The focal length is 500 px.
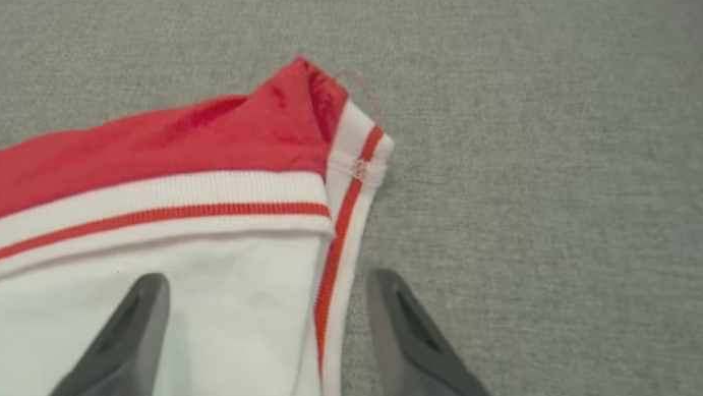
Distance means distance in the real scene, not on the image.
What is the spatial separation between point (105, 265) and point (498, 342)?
96mm

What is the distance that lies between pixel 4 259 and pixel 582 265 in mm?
145

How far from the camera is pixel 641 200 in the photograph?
155 millimetres

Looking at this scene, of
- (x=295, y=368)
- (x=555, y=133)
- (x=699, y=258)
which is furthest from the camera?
(x=555, y=133)

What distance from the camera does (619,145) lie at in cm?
16.8

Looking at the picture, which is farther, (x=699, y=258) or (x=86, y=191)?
(x=699, y=258)

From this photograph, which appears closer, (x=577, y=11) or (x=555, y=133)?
(x=555, y=133)

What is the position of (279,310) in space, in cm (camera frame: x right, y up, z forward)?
(-1.6, -2.6, 11.5)

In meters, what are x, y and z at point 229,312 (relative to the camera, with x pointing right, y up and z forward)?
(-0.028, -0.027, 0.113)

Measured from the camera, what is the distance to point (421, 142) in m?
0.164

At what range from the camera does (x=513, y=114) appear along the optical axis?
0.573 feet

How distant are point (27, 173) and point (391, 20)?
5.69 inches

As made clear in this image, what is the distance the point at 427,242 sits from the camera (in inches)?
5.55

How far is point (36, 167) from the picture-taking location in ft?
0.439

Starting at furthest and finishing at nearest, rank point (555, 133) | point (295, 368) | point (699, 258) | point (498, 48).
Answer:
point (498, 48) → point (555, 133) → point (699, 258) → point (295, 368)

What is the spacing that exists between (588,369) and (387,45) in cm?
12.8

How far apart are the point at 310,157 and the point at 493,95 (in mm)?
74

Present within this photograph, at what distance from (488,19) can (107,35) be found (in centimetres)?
15.2

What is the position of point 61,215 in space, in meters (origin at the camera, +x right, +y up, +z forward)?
(-0.072, -0.004, 0.116)

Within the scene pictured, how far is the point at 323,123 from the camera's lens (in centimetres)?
14.7

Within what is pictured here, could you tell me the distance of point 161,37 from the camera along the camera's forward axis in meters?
0.199

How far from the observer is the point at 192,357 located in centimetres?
10.7

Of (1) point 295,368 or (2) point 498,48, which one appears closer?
(1) point 295,368
